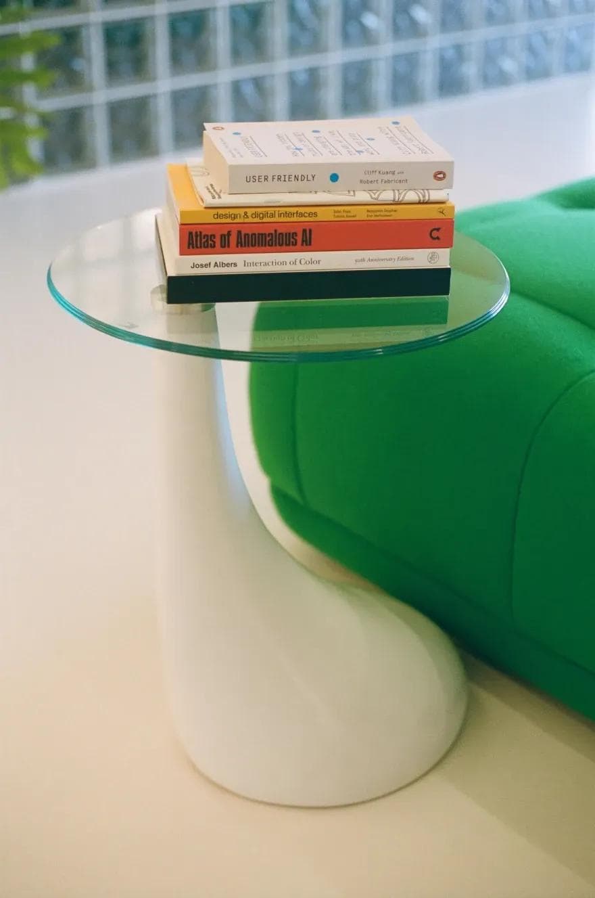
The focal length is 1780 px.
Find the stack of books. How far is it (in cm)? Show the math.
Location: (307, 213)
Opposite edges: (157, 227), (450, 202)
Apparent size = √((450 - 157)² + (227 - 202)²) = 294 px
True size ≈ 24.1 cm
Distance from the camera = focal length · true size / apparent size = 1780 · 24.1 / 294 = 145.9 cm
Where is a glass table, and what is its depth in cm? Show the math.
Location: (222, 568)
Opposite edges: (151, 209), (335, 802)
Apparent size = √((335 - 151)² + (802 - 209)²) = 621 px
True size ≈ 55.7 cm
Distance from the camera = focal length · true size / apparent size = 1780 · 55.7 / 621 = 159.7 cm
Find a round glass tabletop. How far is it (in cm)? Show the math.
Location: (263, 328)
Opposite edges: (51, 292), (496, 313)
Apparent size = √((496 - 51)² + (313 - 292)²) = 445 px
True size ≈ 36.7 cm
Distance from the camera = focal length · true size / apparent size = 1780 · 36.7 / 445 = 146.8 cm
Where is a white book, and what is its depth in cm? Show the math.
Location: (289, 260)
Opposite edges: (165, 252), (447, 265)
Apparent size = √((447 - 165)² + (265 - 252)²) = 282 px
True size ≈ 23.1 cm
Distance from the camera = focal length · true size / apparent size = 1780 · 23.1 / 282 = 145.8 cm
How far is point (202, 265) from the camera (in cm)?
143.9
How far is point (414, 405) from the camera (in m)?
1.689
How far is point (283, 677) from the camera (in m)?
1.601
